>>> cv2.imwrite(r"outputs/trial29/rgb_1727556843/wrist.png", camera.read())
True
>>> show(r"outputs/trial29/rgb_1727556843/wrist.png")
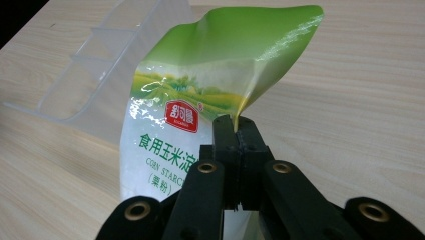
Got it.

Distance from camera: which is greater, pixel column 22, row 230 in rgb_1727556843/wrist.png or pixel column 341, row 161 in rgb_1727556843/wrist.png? Pixel column 22, row 230 in rgb_1727556843/wrist.png.
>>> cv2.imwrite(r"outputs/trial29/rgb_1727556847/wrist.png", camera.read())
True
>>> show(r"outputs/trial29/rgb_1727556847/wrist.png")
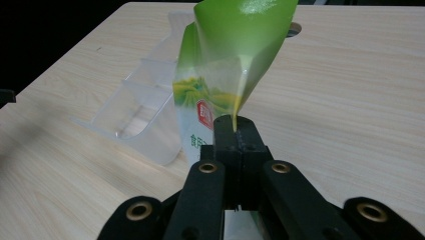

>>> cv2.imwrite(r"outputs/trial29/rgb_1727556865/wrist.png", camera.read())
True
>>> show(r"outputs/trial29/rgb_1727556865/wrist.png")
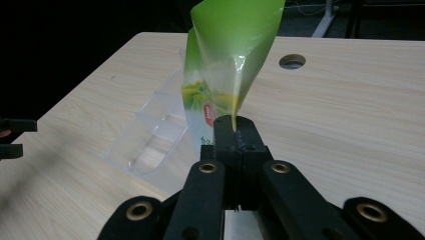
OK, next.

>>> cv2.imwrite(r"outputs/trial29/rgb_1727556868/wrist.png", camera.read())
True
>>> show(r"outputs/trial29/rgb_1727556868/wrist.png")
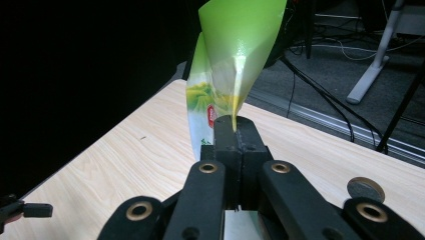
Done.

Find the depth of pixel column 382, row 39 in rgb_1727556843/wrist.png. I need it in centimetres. 24 centimeters.
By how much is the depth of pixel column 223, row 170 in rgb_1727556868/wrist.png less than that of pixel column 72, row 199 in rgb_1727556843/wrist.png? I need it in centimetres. 19 centimeters.
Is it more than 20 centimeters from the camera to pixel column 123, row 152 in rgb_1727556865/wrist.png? Yep.
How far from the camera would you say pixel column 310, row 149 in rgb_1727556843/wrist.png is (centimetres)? 21 centimeters.
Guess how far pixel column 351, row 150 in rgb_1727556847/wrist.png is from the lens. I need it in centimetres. 25 centimeters.
